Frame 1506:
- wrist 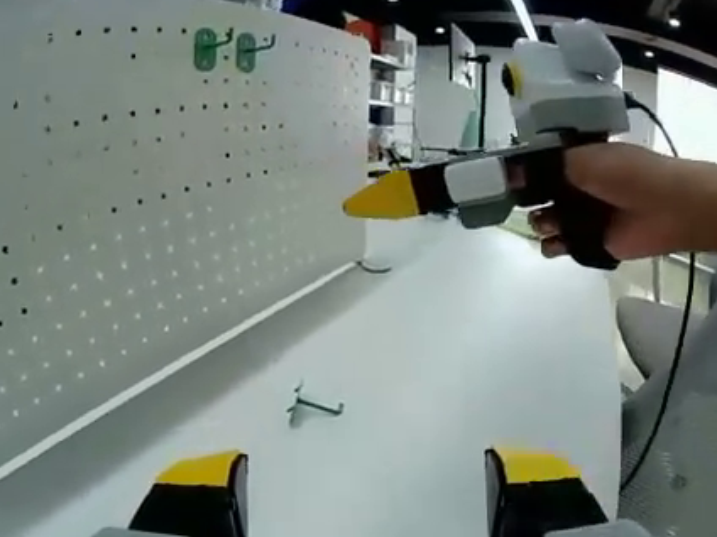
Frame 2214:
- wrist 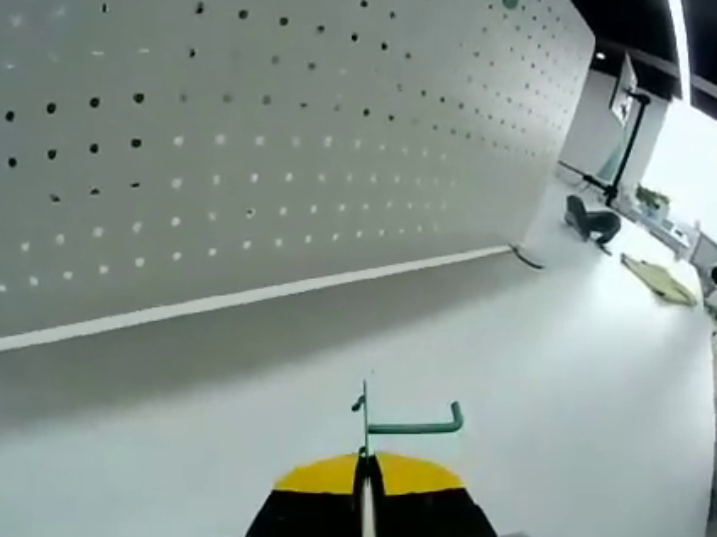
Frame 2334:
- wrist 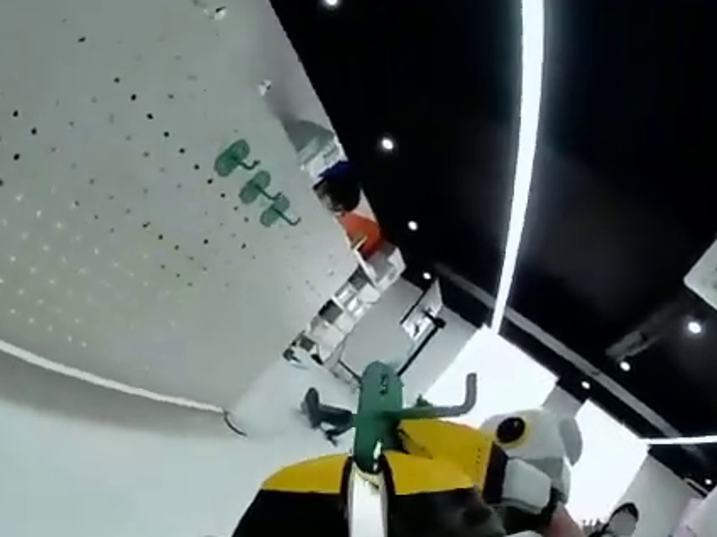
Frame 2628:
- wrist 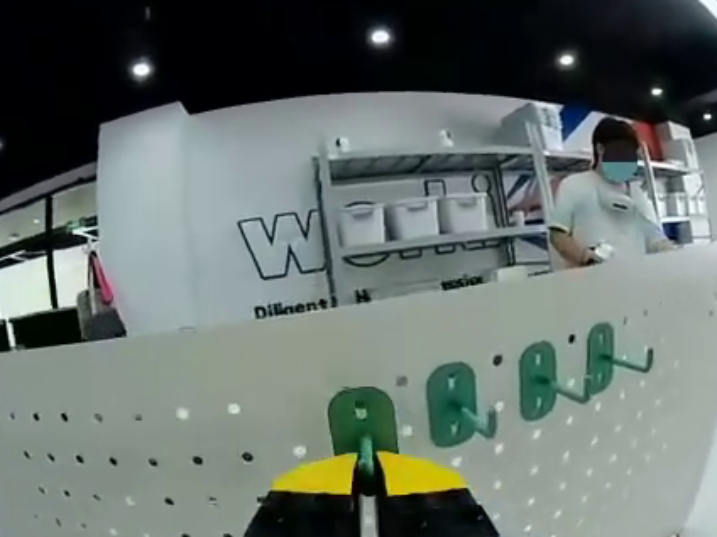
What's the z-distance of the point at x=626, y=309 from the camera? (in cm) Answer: The depth is 18.2 cm.
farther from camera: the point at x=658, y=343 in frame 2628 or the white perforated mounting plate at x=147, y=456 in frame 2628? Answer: The point at x=658, y=343 in frame 2628 is the more distant one.
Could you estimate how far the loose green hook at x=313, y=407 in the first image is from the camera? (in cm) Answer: It's roughly 29.8 cm from the lens.
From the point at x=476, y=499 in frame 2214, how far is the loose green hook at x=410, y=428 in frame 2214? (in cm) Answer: My estimate is 6.3 cm.
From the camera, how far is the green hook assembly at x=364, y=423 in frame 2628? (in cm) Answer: It's 12.2 cm away.
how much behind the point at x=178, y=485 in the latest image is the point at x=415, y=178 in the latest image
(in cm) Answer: It's 254.5 cm deeper.
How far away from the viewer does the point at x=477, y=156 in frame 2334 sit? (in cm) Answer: It's about 299.5 cm away.
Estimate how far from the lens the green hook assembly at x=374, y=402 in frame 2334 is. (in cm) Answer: Around 13.0 cm.
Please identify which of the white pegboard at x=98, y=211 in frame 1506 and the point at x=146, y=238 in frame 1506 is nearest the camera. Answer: Pretty sure it's the white pegboard at x=98, y=211 in frame 1506.
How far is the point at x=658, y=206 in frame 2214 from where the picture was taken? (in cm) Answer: Approximately 269.6 cm.
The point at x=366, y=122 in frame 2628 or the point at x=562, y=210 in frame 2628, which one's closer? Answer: Looks like the point at x=562, y=210 in frame 2628.
